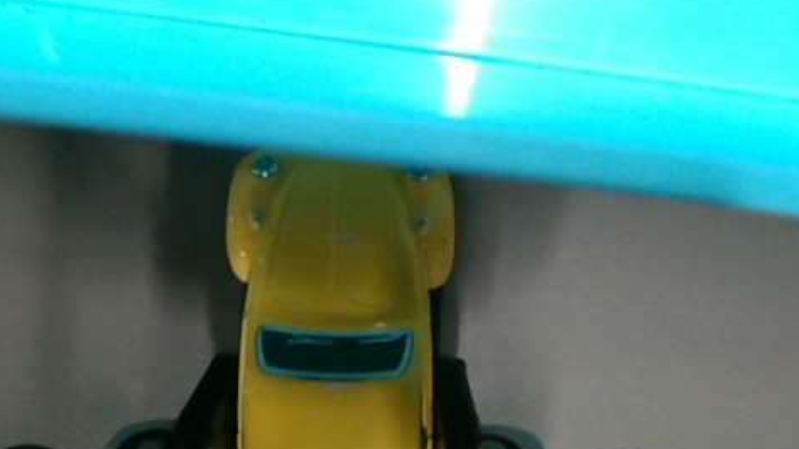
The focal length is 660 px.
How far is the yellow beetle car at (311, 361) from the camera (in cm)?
12.7
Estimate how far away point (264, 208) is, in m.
0.137
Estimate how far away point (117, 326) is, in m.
0.161
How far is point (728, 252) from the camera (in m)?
0.162
